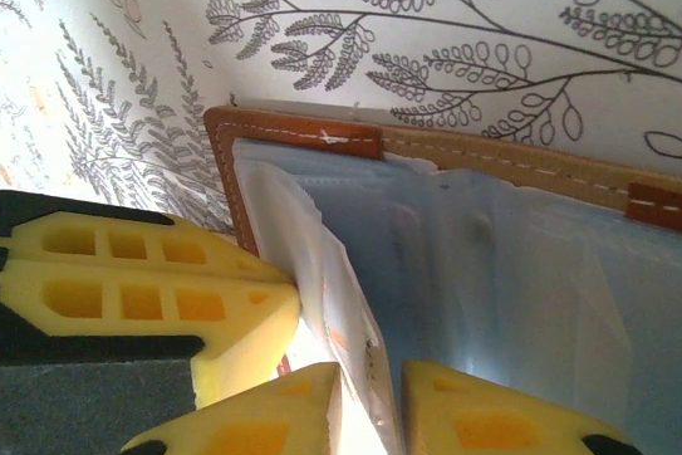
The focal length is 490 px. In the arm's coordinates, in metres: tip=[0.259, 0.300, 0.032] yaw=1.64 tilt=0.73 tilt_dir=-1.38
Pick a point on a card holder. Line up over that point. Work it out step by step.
Card holder: pixel (530, 287)
Spot straight below the gripper: (382, 372)
Gap right in the picture ~ 0.020 m
Gap up in the picture ~ 0.023 m
Picture right, in the arm's axes = (cos(yaw), sin(yaw)) = (cos(1.64), sin(1.64)) = (-0.069, 0.998)
Picture up, in the arm's axes = (-sin(yaw), cos(yaw)) = (-0.998, -0.069)
Move = gap right * picture right + gap up * picture up = 0.020 * (-0.069, 0.998) + 0.023 * (-0.998, -0.069) = (-0.024, 0.018) m
Goal = tip + move = (0.259, 0.300) + (-0.024, 0.018) = (0.235, 0.318) m
Distance to move = sqrt((-0.024)**2 + 0.018**2) = 0.030 m
Already lined up (within 0.02 m)? 0.030 >= 0.02, so no
